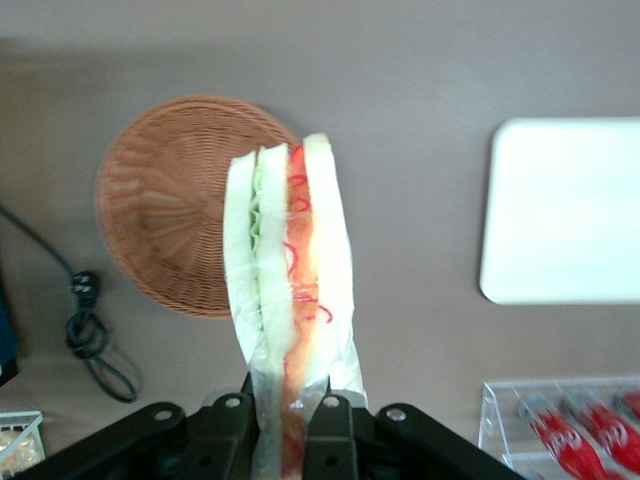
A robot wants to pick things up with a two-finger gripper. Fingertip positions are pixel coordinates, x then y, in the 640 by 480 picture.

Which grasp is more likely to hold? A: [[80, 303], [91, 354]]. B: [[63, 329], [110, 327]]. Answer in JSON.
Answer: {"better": "B", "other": "too_narrow"}

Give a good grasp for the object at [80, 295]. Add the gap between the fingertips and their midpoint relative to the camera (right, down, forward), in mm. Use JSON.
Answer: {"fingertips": [[63, 328], [109, 325]], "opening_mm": 71, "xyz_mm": [-363, 125, 592]}

